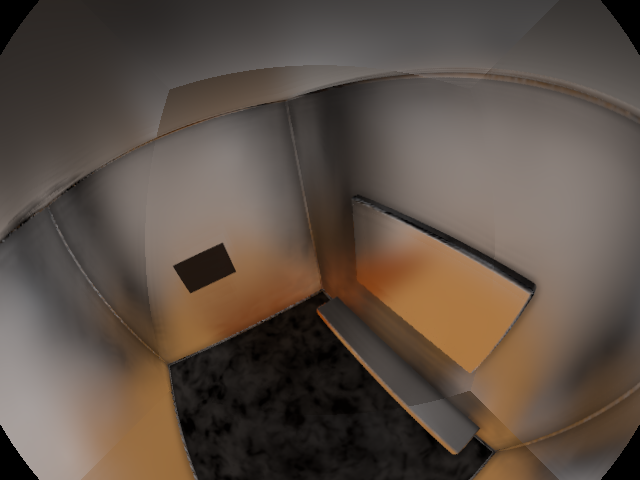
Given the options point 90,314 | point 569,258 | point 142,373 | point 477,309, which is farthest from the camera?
point 142,373

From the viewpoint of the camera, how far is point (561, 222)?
0.236 ft

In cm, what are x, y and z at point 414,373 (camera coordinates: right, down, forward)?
(14.3, 20.2, 27.4)

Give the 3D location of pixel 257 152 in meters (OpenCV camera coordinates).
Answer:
(-0.091, -0.127, 0.298)

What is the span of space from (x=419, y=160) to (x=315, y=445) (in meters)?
0.376

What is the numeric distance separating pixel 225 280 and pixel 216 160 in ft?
0.655

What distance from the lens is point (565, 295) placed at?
75 millimetres

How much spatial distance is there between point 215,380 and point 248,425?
113 millimetres

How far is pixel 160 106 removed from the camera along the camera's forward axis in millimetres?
70

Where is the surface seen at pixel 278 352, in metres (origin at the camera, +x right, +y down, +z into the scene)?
(-0.077, 0.210, 0.374)

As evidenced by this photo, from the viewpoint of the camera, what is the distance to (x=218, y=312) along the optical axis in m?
0.373

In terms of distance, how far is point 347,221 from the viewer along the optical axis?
28.6 cm

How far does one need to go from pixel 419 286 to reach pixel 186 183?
31.1 centimetres

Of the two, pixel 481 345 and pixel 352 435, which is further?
pixel 352 435

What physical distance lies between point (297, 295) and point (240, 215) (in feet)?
0.726

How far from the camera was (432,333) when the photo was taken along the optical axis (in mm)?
201

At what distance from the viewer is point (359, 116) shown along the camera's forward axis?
0.605 ft

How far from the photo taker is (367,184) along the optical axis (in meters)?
0.221

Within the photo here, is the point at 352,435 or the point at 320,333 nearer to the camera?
the point at 352,435

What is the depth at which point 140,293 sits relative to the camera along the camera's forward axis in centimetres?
27.4

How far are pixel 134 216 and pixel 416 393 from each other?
0.472 m

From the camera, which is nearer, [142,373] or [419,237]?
[419,237]

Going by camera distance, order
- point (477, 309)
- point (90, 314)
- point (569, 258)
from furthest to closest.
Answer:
1. point (90, 314)
2. point (477, 309)
3. point (569, 258)
